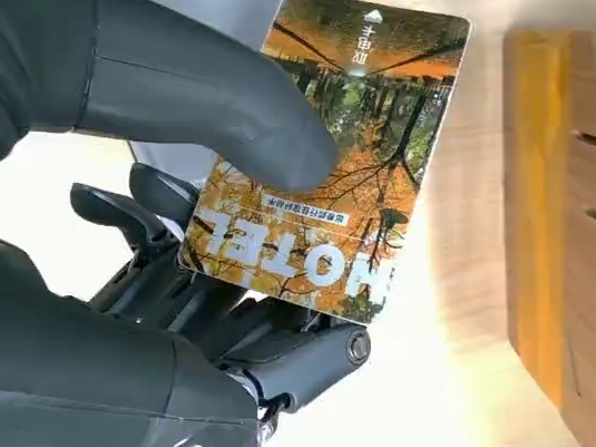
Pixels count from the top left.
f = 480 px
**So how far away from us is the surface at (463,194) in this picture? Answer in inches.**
9.1 inches

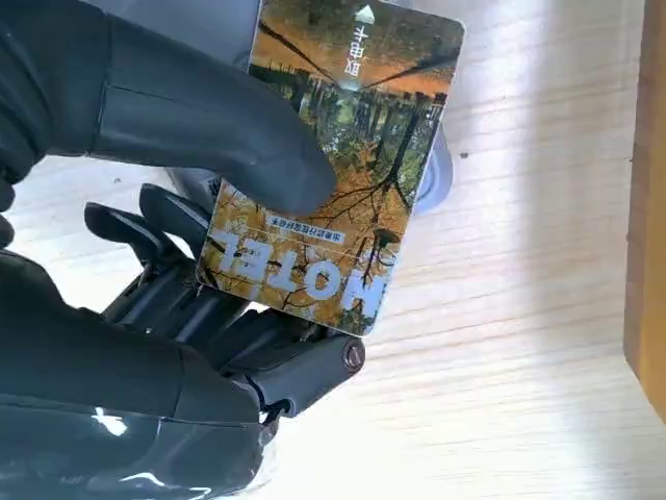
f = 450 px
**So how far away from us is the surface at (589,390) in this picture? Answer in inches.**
8.5 inches

